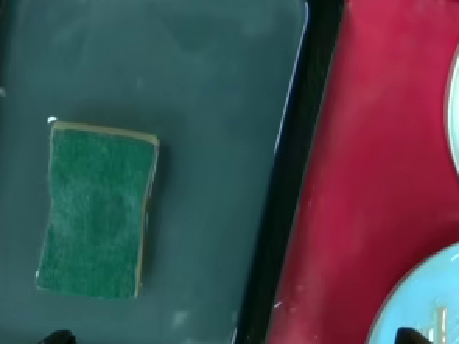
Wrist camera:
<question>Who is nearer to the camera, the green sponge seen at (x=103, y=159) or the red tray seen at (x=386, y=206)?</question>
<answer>green sponge</answer>
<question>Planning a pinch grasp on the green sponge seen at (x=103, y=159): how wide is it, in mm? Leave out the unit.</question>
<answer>49</answer>
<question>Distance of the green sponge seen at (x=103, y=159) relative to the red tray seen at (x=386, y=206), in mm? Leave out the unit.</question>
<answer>179</answer>
